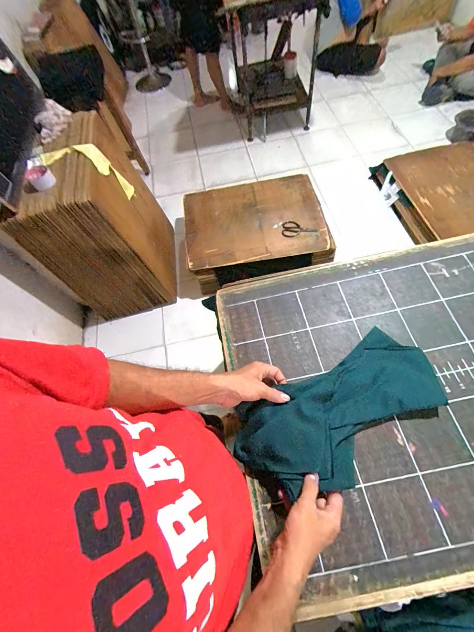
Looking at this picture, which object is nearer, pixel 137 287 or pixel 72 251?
pixel 72 251

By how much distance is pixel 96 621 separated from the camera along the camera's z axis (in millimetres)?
169

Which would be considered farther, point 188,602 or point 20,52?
point 20,52

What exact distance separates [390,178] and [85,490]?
2.223 metres

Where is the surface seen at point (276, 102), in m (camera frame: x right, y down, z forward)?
(0.320, -1.714, 2.238)

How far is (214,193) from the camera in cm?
174.2

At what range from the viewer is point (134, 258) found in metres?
1.414

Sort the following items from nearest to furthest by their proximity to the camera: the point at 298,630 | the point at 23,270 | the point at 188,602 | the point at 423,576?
the point at 188,602
the point at 423,576
the point at 298,630
the point at 23,270

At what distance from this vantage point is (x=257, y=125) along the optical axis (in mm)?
2331

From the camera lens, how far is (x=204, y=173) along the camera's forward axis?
2.273 m

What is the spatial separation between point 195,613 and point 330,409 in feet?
1.134

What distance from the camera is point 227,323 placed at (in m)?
0.642

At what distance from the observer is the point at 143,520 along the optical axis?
235 millimetres

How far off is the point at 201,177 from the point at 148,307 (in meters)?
1.216

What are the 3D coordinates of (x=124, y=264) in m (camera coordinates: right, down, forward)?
(-0.578, -0.264, 1.435)

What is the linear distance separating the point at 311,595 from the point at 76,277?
5.026 feet

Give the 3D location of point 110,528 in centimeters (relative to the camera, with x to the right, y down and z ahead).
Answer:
(-9.3, 15.6, 20.5)

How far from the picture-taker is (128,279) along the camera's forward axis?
1.533m

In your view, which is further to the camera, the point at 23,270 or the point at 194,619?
the point at 23,270

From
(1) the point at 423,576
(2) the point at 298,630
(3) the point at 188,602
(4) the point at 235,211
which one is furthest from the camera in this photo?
(4) the point at 235,211

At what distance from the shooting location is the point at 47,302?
154.7 centimetres

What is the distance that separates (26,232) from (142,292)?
640 mm

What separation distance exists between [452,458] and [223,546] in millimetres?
422
